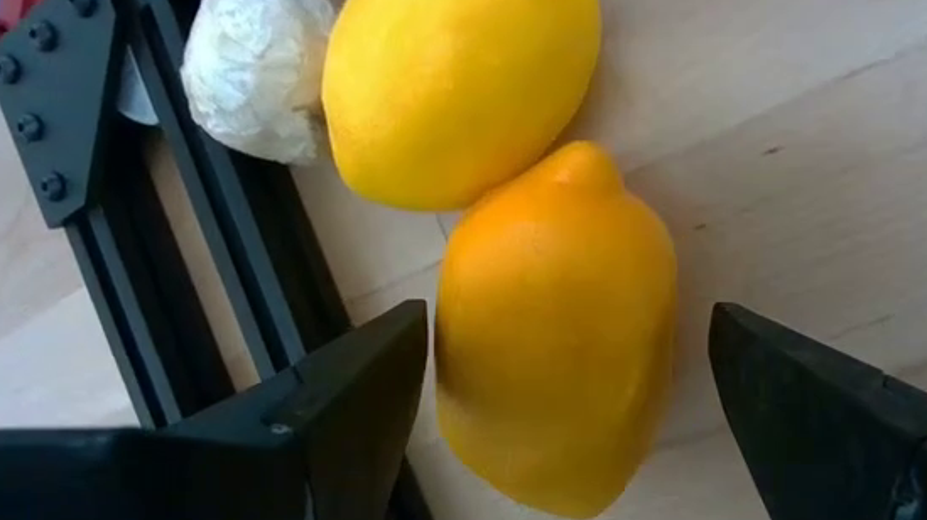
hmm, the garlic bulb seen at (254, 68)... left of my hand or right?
left

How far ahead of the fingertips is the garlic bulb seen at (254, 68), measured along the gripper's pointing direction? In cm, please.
2.2cm

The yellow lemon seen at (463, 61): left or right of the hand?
left

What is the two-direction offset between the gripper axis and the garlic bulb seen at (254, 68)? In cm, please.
left by 6.6cm, up by 4.9cm

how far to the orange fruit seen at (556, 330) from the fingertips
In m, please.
0.016m

